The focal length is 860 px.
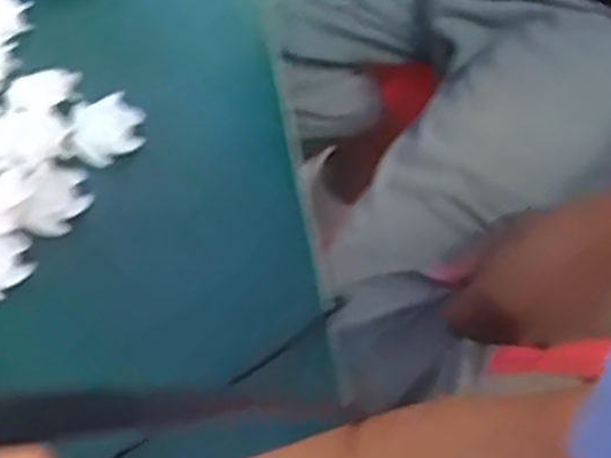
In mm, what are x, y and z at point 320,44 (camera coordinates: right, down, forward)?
(14, -172, 800)

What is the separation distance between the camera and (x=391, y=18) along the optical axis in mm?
761

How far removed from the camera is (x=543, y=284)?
1.777ft

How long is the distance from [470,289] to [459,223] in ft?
0.267

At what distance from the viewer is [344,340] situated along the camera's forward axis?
64.3cm

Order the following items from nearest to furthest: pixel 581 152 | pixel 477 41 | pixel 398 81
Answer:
pixel 581 152 < pixel 477 41 < pixel 398 81

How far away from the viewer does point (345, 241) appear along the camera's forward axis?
0.683 metres

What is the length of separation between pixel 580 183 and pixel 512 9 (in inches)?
6.41

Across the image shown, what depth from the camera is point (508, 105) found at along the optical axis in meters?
0.648

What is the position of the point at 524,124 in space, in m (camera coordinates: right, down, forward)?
(0.160, -0.077, 0.637)

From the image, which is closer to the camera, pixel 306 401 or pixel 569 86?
pixel 306 401

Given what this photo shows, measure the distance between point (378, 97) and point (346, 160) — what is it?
0.120m

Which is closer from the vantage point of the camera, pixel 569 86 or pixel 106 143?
pixel 106 143

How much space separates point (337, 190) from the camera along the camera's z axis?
41.70 inches

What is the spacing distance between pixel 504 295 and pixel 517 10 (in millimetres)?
244

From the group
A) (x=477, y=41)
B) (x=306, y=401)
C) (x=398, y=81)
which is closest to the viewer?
(x=306, y=401)

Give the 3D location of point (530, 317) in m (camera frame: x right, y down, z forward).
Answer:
(0.143, 0.057, 0.556)

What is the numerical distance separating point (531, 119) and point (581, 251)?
0.147 m

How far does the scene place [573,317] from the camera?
0.552m

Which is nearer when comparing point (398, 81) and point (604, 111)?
point (604, 111)

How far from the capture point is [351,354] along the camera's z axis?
2.119ft

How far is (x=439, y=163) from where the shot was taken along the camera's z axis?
25.59 inches

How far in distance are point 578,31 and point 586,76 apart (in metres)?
0.034
